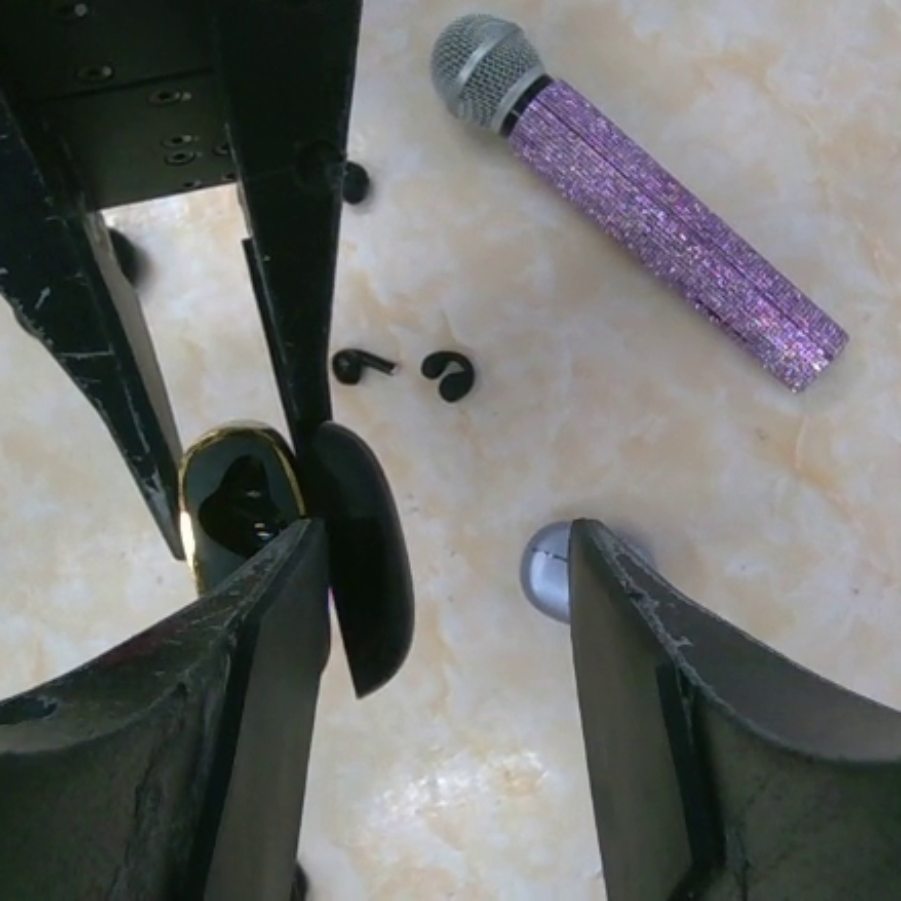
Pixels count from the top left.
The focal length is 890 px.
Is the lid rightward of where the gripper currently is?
no
